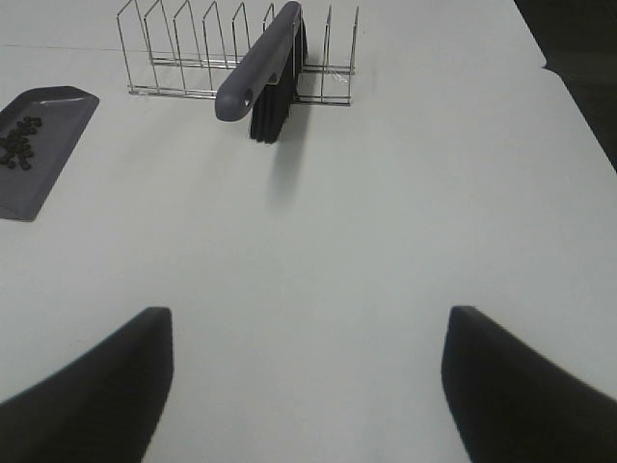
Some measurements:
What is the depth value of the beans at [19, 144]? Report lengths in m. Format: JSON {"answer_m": 0.550}
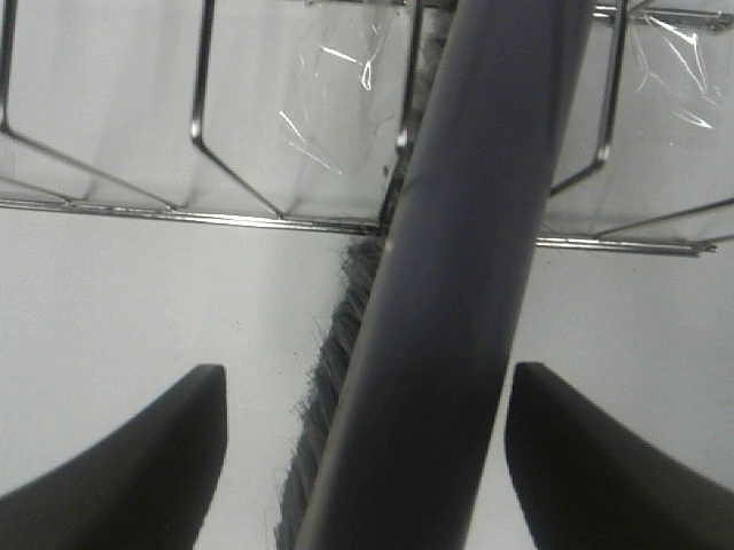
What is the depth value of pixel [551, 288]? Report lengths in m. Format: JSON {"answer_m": 0.205}
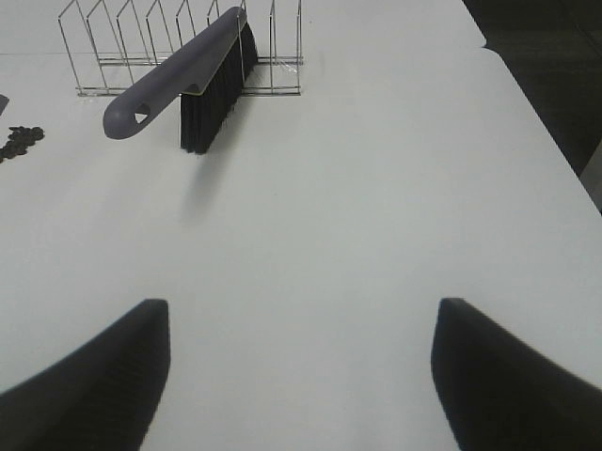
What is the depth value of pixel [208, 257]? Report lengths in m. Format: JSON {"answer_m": 0.440}
